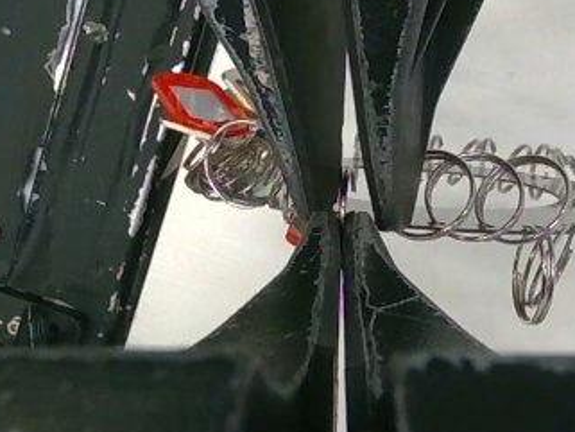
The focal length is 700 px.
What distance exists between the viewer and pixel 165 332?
1.343 feet

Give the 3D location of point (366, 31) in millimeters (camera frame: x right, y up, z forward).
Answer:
(13, 30, 110)

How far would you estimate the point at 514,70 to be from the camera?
349 millimetres

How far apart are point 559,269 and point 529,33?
126 millimetres

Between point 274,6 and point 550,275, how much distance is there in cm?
29.8

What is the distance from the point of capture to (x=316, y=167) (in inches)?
5.51

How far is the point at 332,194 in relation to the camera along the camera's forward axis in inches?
5.85

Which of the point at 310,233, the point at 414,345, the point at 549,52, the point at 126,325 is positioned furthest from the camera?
the point at 126,325

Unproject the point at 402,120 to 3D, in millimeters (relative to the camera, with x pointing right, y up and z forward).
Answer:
(21, 18, 127)

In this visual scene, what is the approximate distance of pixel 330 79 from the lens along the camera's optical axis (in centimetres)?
13.9

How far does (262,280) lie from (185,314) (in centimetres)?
4.8

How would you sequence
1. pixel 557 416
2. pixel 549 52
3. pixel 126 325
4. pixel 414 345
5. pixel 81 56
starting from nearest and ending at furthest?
pixel 557 416, pixel 414 345, pixel 549 52, pixel 81 56, pixel 126 325

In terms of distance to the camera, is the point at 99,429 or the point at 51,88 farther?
the point at 51,88

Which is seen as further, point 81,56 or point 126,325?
point 126,325

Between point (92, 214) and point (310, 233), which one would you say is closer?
point (310, 233)

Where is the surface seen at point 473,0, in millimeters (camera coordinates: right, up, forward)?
(40, 46, 142)

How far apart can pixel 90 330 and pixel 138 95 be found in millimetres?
136

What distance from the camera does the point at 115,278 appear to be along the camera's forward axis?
404 mm

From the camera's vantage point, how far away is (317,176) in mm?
141

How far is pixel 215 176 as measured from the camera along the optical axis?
184 millimetres

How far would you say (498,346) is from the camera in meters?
0.385

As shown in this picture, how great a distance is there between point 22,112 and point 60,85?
0.085 feet

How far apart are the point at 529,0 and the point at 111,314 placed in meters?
0.284
